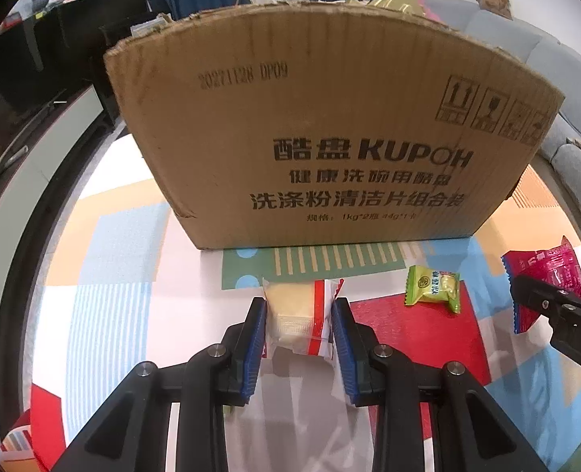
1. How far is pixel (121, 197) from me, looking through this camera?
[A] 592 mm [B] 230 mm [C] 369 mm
B
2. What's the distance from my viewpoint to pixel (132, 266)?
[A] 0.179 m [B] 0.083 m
A
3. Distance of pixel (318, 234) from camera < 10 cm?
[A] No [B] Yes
A
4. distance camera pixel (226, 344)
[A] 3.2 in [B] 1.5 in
A
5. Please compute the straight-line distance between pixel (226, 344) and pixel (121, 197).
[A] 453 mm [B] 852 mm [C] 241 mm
C
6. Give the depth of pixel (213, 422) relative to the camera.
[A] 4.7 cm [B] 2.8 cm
A
